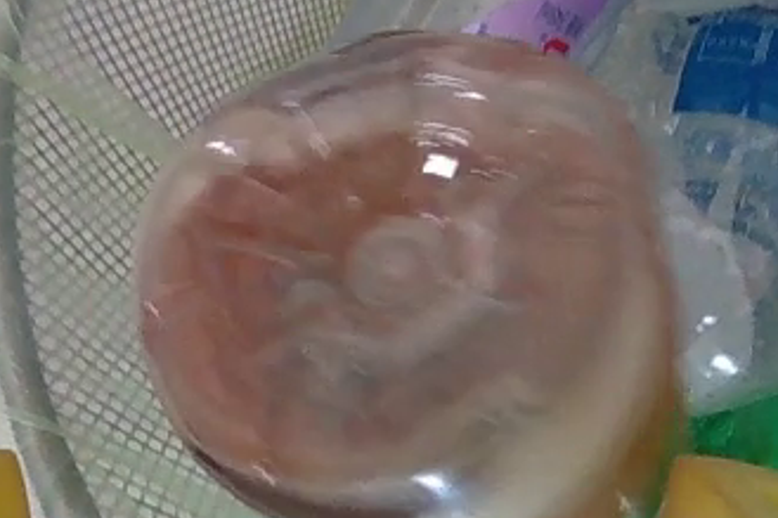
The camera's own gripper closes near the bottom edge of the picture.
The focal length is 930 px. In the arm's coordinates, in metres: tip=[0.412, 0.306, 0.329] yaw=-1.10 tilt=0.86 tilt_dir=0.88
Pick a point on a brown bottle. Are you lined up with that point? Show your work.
Brown bottle: pixel (410, 311)
Going straight down, the gripper lands at: (347, 497)
Offset right in the picture ≈ 0.007 m
Offset up in the picture ≈ 0.019 m
Picture right, in the arm's axes = (cos(yaw), sin(yaw)) = (cos(-1.10), sin(-1.10)) = (0.454, -0.891)
Picture up, in the arm's axes = (-sin(yaw), cos(yaw)) = (0.891, 0.454)
Move = offset right * picture right + offset up * picture up = 0.007 * (0.454, -0.891) + 0.019 * (0.891, 0.454) = (0.020, 0.002) m
New position = tip + move = (0.412, 0.306) + (0.020, 0.002) = (0.432, 0.308) m
Distance to move = sqrt(0.020^2 + 0.002^2) = 0.02010 m
Lined up (within 0.02 m)? 0.02010 >= 0.02, so no
